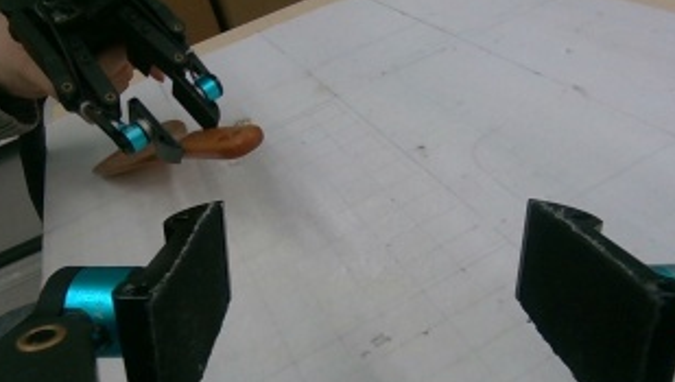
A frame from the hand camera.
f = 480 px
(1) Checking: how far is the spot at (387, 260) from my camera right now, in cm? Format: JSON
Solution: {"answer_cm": 25.3}
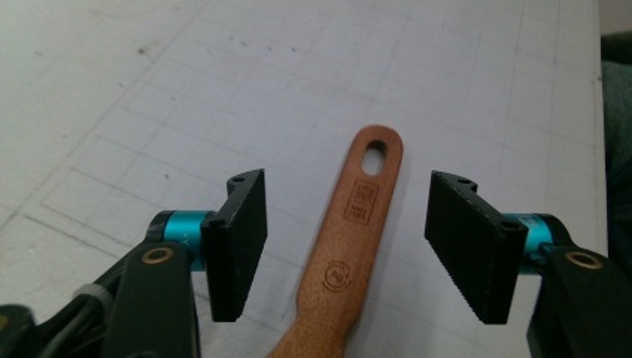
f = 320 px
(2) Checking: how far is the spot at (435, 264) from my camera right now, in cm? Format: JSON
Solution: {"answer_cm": 13.9}
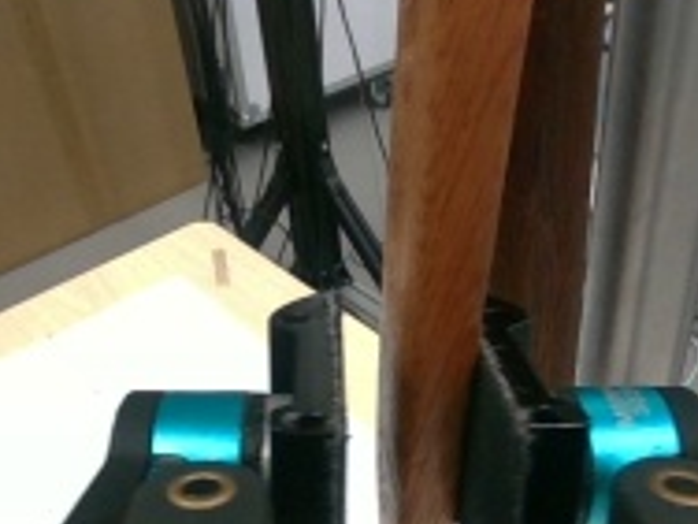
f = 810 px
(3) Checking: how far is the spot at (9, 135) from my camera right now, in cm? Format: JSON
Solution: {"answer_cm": 194.6}
